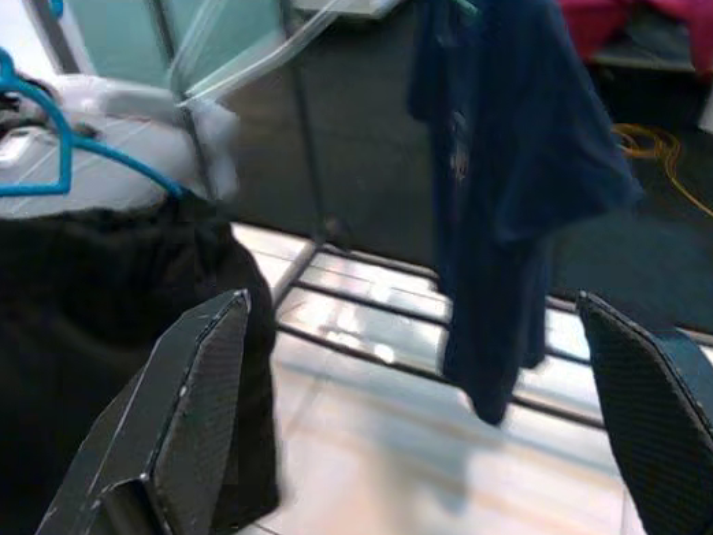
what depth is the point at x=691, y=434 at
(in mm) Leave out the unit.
76
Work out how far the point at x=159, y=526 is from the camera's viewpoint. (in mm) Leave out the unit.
72
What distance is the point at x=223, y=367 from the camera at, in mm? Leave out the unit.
92
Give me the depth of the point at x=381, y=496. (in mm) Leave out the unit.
839
